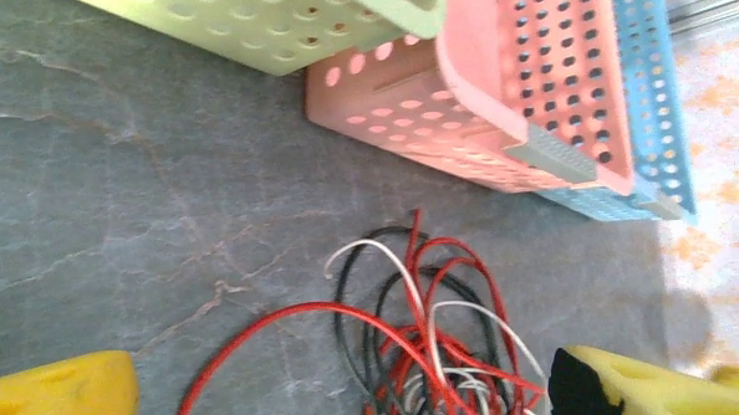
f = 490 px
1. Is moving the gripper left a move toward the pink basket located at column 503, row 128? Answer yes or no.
No
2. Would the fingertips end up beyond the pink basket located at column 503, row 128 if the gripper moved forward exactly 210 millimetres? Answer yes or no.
Yes
